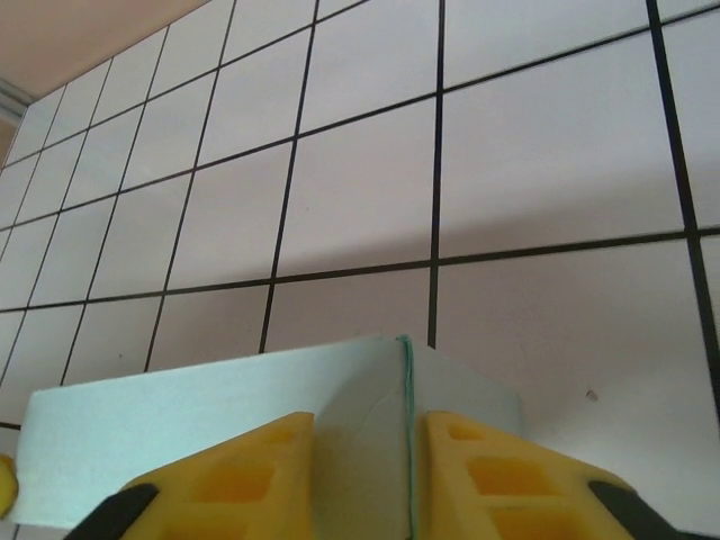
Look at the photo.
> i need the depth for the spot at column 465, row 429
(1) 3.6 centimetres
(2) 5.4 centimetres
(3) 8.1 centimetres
(3) 8.1 centimetres
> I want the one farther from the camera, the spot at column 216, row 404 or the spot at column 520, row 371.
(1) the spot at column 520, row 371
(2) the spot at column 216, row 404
(1) the spot at column 520, row 371
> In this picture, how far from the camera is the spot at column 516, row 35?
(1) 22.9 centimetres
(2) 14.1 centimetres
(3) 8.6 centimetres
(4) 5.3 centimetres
(1) 22.9 centimetres
